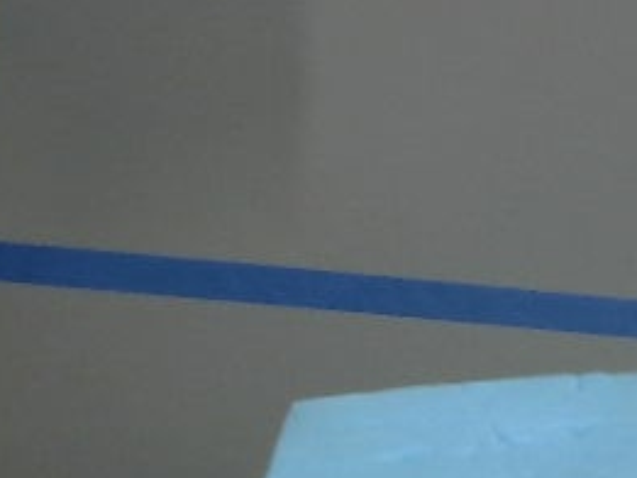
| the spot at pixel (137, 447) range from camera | 11.6 in |
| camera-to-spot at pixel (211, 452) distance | 11.6 in |
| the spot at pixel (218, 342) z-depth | 11.4 in |
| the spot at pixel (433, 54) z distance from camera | 11.0 in |
